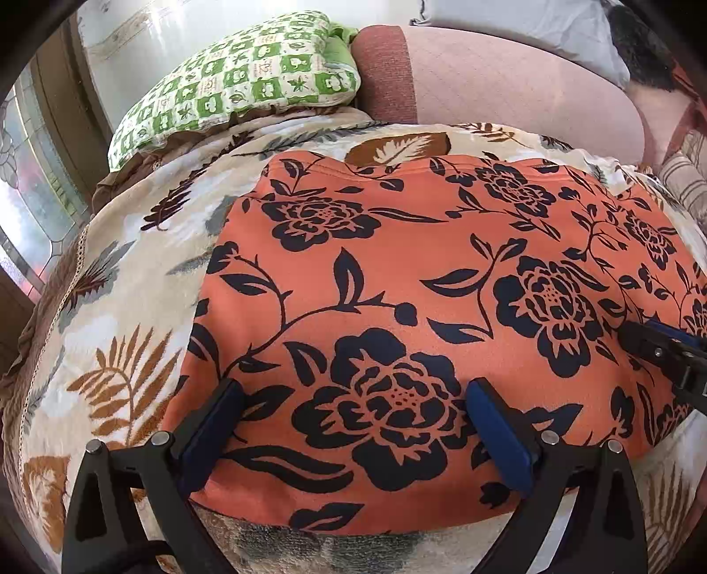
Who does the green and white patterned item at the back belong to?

The photo doesn't show who owns it.

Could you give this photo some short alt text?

Black gripper fingers reach over an orange cloth with black flowers, spread on a leaf-print blanket.

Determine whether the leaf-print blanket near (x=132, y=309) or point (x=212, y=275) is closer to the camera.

point (x=212, y=275)

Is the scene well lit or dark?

Well lit

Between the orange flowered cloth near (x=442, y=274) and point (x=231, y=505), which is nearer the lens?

point (x=231, y=505)

